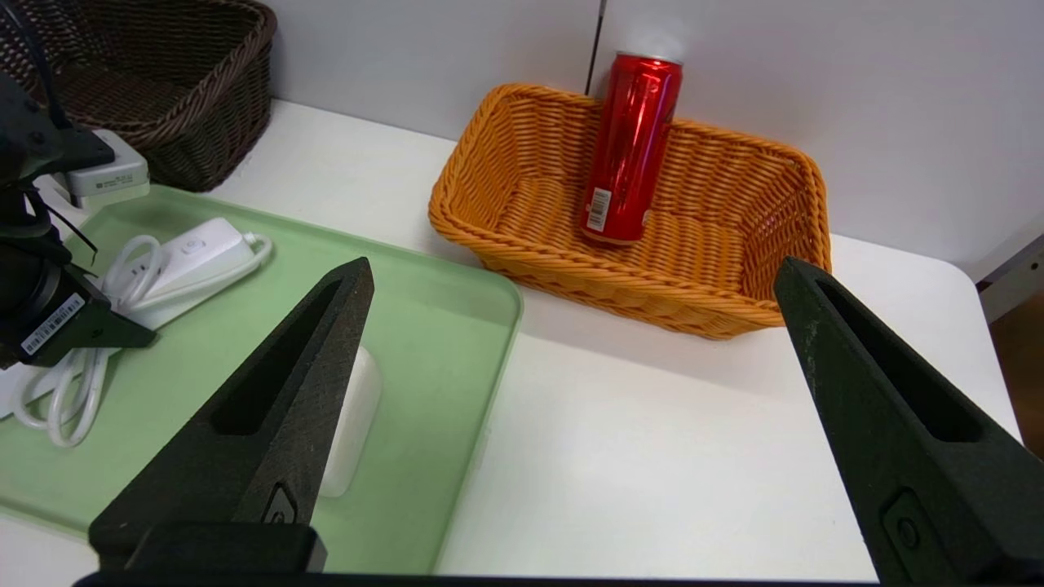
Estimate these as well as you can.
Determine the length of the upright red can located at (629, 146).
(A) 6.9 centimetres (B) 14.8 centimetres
(B)
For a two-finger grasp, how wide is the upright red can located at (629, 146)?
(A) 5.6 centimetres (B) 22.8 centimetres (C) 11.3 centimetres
(A)
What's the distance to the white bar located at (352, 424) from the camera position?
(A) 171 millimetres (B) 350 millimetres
(B)
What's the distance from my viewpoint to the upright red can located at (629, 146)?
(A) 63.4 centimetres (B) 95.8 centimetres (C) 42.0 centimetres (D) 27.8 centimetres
(C)
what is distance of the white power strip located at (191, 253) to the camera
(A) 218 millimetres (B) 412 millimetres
(B)
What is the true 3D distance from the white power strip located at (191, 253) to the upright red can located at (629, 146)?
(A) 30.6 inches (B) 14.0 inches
(B)
